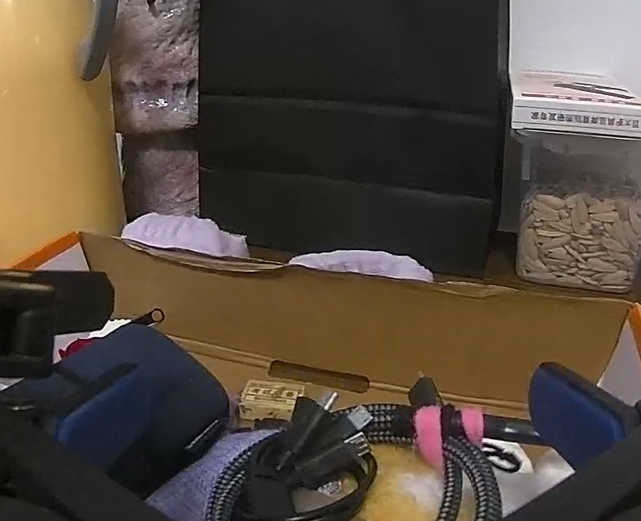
### Of point (x=435, y=443) and point (x=561, y=205), which is a longer way from the camera?
point (x=561, y=205)

### How far is point (x=244, y=197) from where the picture was taken? Spell it out.
fifty-one centimetres

### Compute the norm of the vector from point (x=435, y=443) to point (x=244, y=197). Spell it out.
thirty-six centimetres

